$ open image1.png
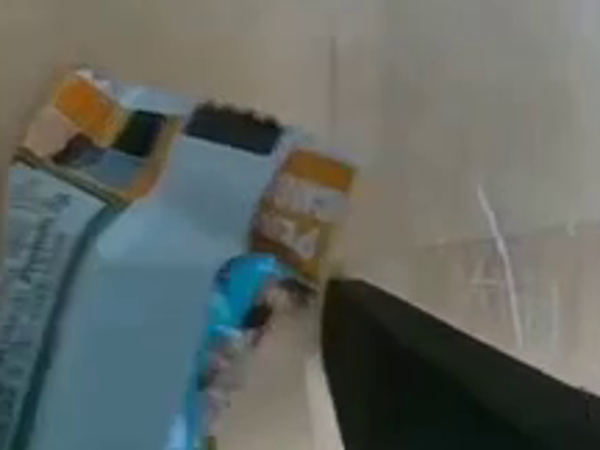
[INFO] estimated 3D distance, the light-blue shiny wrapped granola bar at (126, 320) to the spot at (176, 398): 0.9 centimetres
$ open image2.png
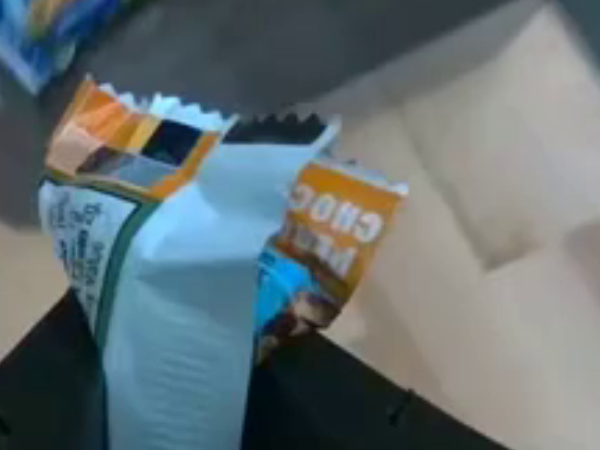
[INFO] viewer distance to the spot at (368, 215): 9.7 centimetres
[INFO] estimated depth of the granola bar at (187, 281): 8.1 centimetres
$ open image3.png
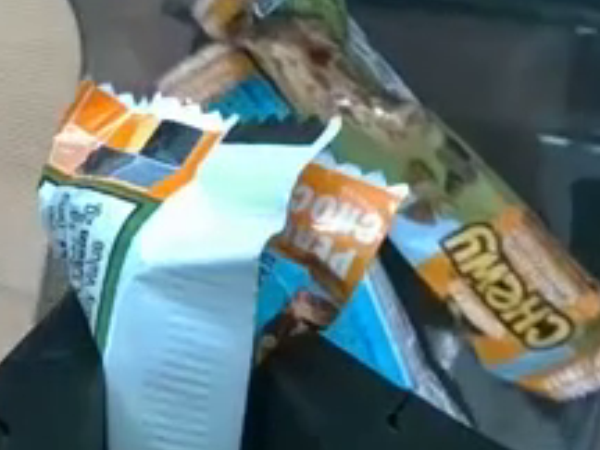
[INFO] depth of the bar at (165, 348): 8.2 centimetres
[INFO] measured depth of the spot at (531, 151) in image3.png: 24.1 centimetres
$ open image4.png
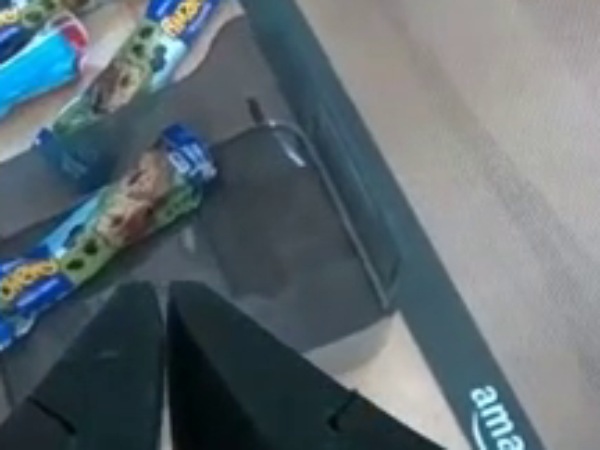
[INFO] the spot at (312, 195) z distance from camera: 42.4 centimetres
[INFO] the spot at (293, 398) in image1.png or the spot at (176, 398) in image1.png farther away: the spot at (293, 398) in image1.png
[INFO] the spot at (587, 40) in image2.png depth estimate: 32.8 centimetres
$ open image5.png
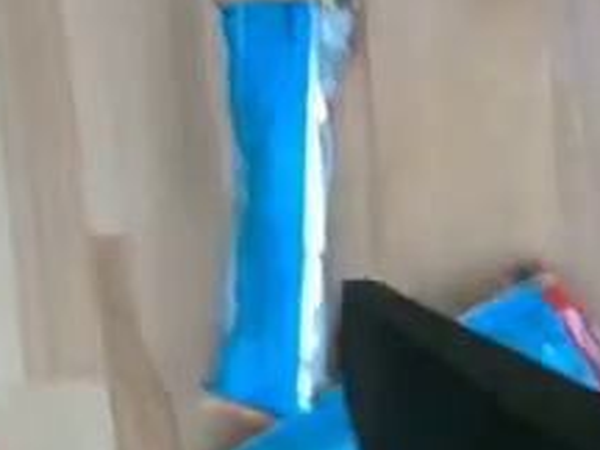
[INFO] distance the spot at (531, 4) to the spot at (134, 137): 11.4 centimetres
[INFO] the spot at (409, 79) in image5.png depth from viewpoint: 25.7 centimetres
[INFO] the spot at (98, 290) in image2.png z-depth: 8.2 centimetres
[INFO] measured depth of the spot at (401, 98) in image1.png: 9.8 centimetres
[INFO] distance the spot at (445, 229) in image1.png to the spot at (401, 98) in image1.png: 1.6 centimetres
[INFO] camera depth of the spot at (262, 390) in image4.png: 7.9 centimetres
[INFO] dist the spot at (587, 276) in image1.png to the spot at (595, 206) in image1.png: 0.8 centimetres
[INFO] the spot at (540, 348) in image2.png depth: 31.7 centimetres
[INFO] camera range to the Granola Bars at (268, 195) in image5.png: 24.5 centimetres
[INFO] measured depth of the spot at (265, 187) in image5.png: 24.4 centimetres
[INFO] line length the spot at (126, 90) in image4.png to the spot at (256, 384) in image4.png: 37.2 centimetres
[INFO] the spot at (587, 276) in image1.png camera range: 11.0 centimetres
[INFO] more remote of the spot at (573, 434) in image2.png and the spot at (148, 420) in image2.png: the spot at (573, 434) in image2.png
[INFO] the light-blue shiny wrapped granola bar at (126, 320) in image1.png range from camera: 8.5 centimetres
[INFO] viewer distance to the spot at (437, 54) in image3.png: 24.2 centimetres
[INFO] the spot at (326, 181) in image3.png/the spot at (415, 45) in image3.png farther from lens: the spot at (415, 45) in image3.png
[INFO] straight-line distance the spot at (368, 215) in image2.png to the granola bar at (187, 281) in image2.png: 2.3 centimetres
